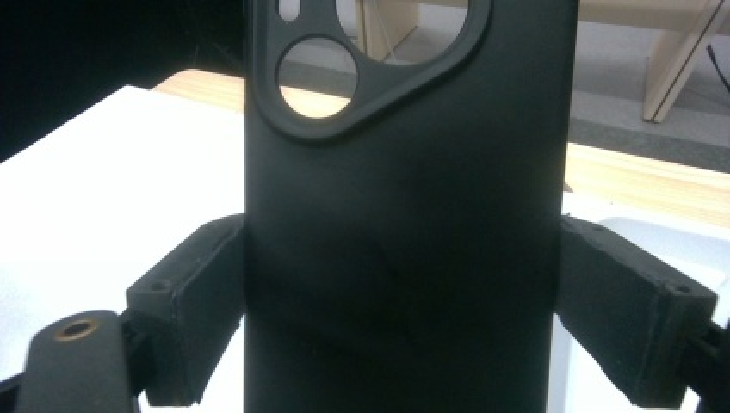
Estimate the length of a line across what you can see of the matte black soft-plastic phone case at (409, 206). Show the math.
Physical span: about 6.7 cm
Edge pixels: (247, 205), (559, 207)
Span in pixels = sqrt((559 - 247)^2 + (207 - 205)^2) = 312 px
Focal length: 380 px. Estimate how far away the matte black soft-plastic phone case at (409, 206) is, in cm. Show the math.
Distance from the camera = focal length * physical span / span in pixels = 380 * 6.7 / 312 = 8.2 cm
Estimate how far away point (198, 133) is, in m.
0.423
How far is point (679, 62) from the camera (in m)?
1.300
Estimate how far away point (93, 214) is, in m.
0.349
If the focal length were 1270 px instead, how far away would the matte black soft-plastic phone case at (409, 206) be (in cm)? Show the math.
Distance from the camera = focal length * physical span / span in pixels = 1270 * 6.7 / 312 = 27.3 cm
